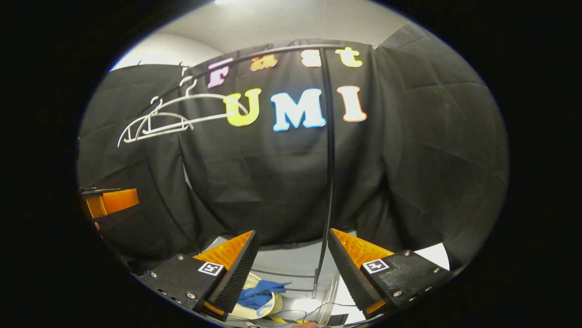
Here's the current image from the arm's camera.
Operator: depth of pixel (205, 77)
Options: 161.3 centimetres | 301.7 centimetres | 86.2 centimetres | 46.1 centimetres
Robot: 86.2 centimetres
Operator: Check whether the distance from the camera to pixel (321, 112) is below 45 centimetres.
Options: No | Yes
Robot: No
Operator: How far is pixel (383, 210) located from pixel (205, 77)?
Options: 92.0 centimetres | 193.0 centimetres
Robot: 193.0 centimetres
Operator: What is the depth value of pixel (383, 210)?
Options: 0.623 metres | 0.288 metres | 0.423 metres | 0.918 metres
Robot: 0.918 metres
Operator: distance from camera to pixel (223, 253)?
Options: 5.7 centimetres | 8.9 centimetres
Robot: 8.9 centimetres
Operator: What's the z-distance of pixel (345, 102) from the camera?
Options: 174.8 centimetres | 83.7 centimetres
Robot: 83.7 centimetres
